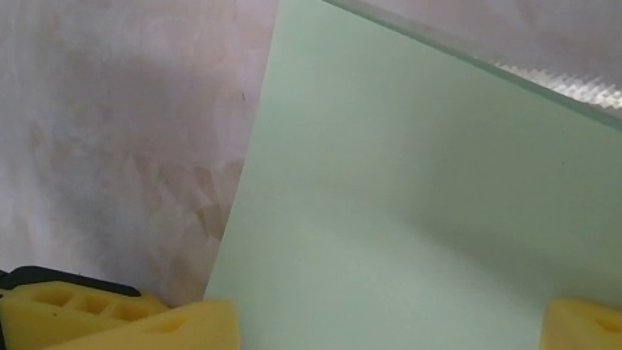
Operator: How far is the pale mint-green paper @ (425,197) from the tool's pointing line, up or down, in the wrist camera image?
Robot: 1 cm up
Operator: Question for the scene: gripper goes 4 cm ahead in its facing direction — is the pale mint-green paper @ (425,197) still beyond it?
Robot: no
